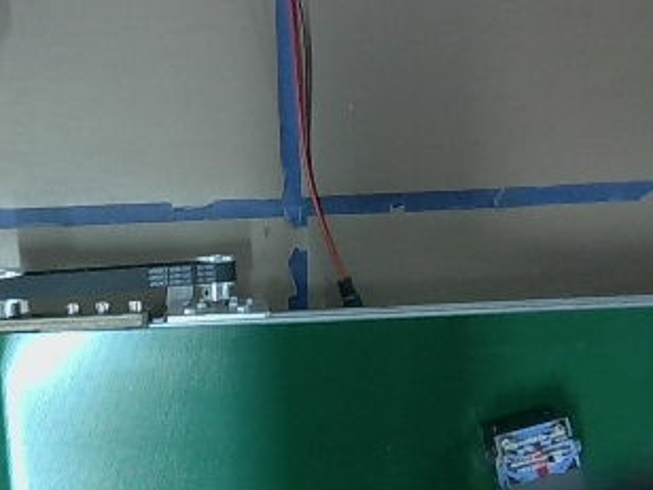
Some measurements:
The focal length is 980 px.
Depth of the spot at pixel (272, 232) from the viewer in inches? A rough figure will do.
The picture puts the spot at pixel (272, 232) at a depth of 20 in.
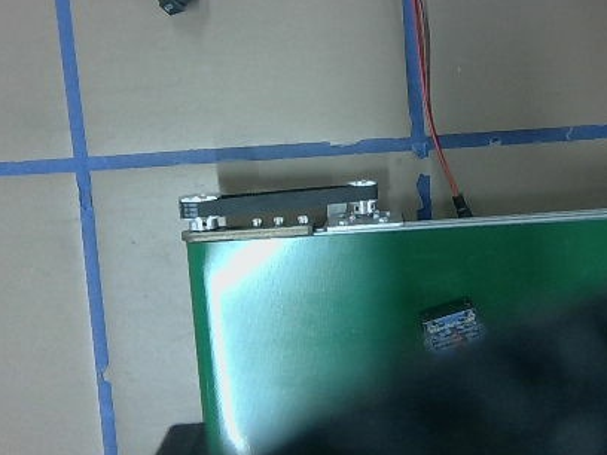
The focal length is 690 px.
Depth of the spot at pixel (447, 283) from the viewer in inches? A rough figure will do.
The picture puts the spot at pixel (447, 283) at a depth of 16 in.
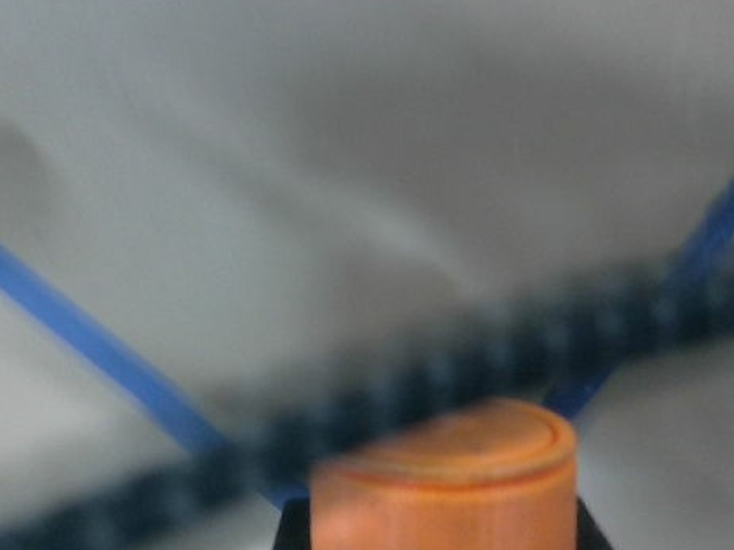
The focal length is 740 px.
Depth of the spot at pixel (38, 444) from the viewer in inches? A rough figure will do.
The picture puts the spot at pixel (38, 444) at a depth of 8 in.
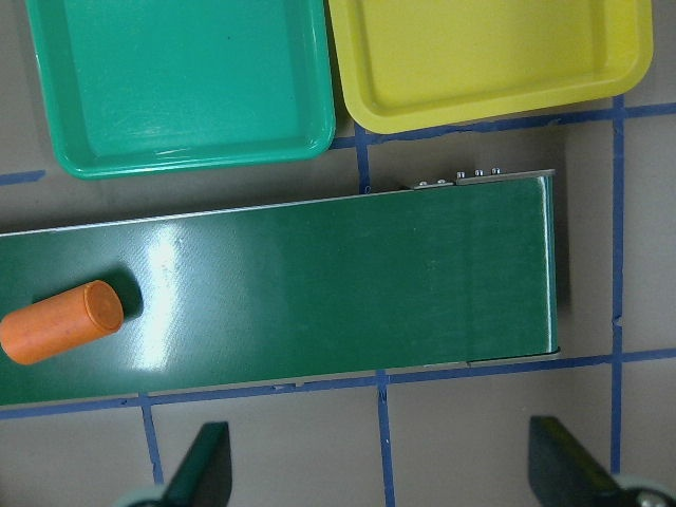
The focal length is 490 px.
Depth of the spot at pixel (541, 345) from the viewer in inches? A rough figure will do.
The picture puts the spot at pixel (541, 345) at a depth of 16 in.
